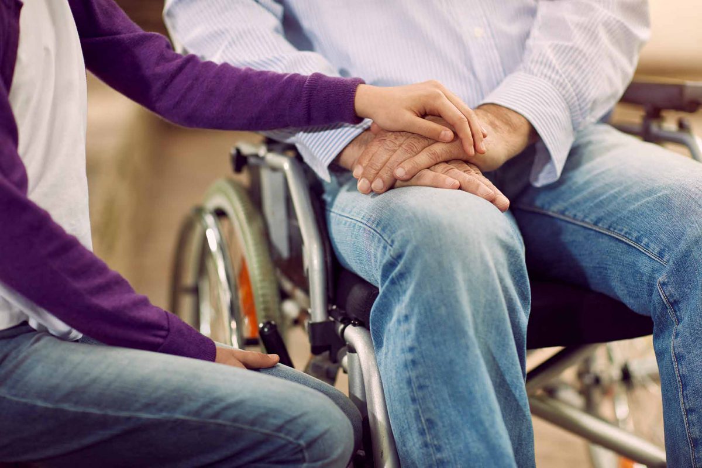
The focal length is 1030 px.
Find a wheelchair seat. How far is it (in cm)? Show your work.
Position in the image: (544, 317)
Endpoints: (337, 295), (651, 323)
Apparent size = sqrt((651 - 337)^2 + (323 - 295)^2) = 315 px
Real size ≈ 34.1 cm
Distance = focal length * real size / apparent size = 1030 * 34.1 / 315 = 111.5 cm
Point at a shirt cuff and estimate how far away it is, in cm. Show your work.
Position in the image: (541, 119)
Endpoints: (517, 71), (559, 175)
Apparent size = sqrt((559 - 517)^2 + (175 - 71)^2) = 112 px
Real size ≈ 12.8 cm
Distance = focal length * real size / apparent size = 1030 * 12.8 / 112 = 117.7 cm
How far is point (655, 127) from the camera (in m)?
1.416
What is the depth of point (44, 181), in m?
0.936
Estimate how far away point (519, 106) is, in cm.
115.7
